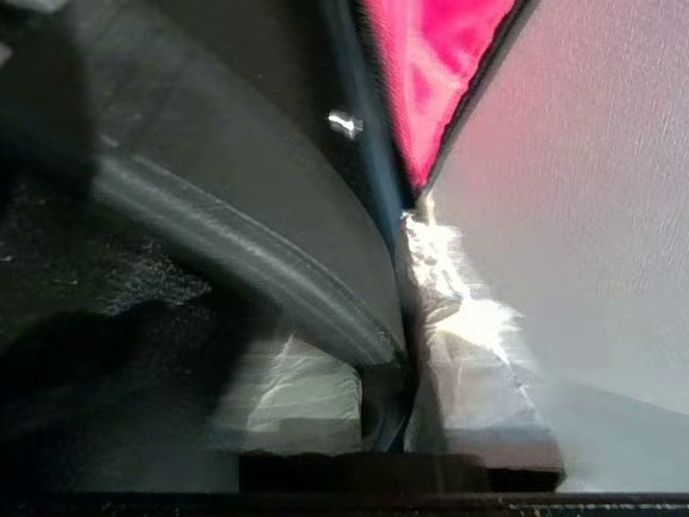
The actual distance between the spot at pixel (585, 143) and the spot at pixel (681, 327) is close to 14.3cm.
The picture puts the spot at pixel (681, 327) at a depth of 29.6cm.
For the spot at pixel (637, 429) versus the spot at pixel (661, 231), the deeper object is the spot at pixel (637, 429).
The spot at pixel (646, 205) sits 25.2cm from the camera.
The spot at pixel (637, 429) lies at a distance from the spot at pixel (646, 205) of about 24.7cm.
